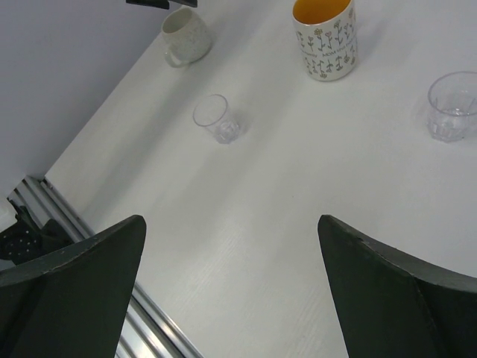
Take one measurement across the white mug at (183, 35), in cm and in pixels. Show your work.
Real size: about 9.1 cm
Endpoints: (167, 43), (206, 26)
Apparent size = sqrt((206 - 167)^2 + (43 - 26)^2) = 43 px
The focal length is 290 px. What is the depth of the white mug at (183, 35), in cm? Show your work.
Depth = focal length * real size / apparent size = 290 * 9.1 / 43 = 61.4 cm
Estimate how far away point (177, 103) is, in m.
0.627
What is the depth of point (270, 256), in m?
0.410
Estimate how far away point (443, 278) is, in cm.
7.3
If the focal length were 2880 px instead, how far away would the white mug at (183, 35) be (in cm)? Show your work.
Depth = focal length * real size / apparent size = 2880 * 9.1 / 43 = 609.5 cm
